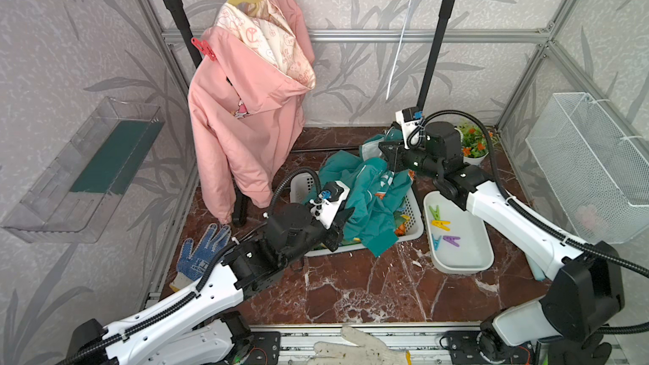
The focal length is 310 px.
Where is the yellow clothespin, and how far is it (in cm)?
(436, 223), 95.2 cm
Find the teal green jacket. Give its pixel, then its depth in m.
(370, 184), 0.727 m
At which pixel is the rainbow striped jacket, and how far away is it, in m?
(400, 219), 0.880 m
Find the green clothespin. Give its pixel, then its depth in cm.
(435, 213), 97.6 cm
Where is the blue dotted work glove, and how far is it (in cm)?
(191, 262), 88.9 cm
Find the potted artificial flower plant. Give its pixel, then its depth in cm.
(475, 143), 98.3 cm
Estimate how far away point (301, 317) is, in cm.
80.0
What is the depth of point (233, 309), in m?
0.688
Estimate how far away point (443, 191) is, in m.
0.609
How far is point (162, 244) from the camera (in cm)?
97.9
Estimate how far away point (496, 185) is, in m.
0.567
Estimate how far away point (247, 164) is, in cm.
72.4
